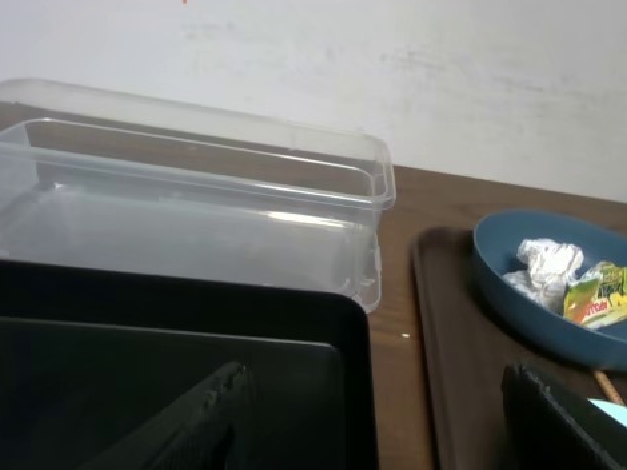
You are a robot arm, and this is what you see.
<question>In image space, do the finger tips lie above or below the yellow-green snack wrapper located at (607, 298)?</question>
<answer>The finger tips appear below the yellow-green snack wrapper located at (607, 298) in the image.</answer>
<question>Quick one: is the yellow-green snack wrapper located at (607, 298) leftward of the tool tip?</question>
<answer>no</answer>
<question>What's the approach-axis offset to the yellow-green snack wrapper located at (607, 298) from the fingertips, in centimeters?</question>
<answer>Estimated 24.9 centimeters.</answer>
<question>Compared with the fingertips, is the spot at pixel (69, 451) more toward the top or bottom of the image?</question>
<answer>The spot at pixel (69, 451) is closer to the bottom edge than the fingertips.</answer>
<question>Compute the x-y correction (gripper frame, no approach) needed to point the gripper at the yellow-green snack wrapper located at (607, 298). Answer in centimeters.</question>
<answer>Move 20.7 centimeters right and 15.2 centimeters down.</answer>
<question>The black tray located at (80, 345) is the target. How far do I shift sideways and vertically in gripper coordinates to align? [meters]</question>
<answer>Go 0.188 meters left and 0.114 meters down.</answer>
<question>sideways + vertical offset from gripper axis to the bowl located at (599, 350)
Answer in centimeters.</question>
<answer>Move 15.9 centimeters right and 13.9 centimeters down.</answer>
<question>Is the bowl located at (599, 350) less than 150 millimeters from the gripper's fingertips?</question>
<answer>no</answer>
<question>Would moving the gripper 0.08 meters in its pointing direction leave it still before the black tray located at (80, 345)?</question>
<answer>yes</answer>
